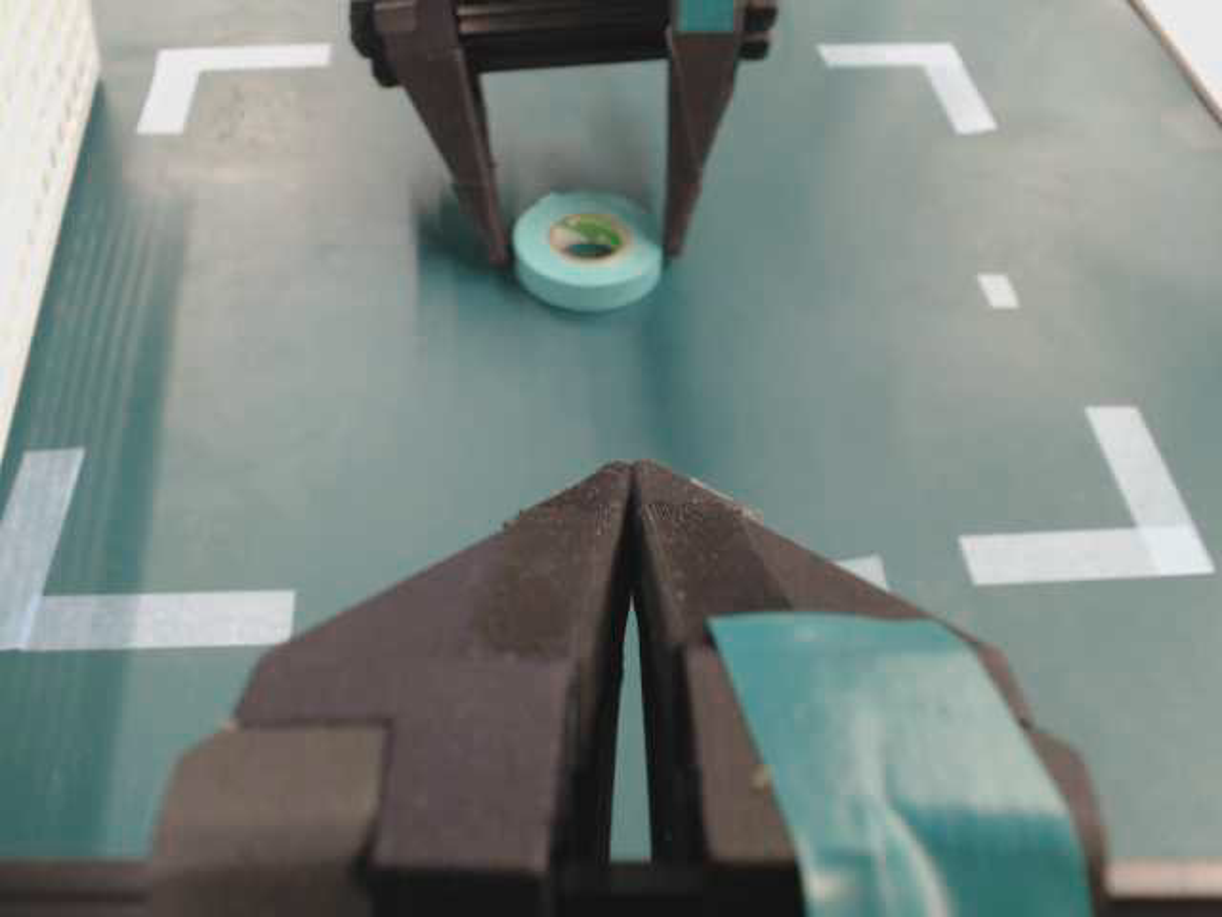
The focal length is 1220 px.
- How much is the width of the tape at x=587, y=249?
- 50 mm
- For this image, determine the depth of the tape at x=587, y=249.
- 430 mm
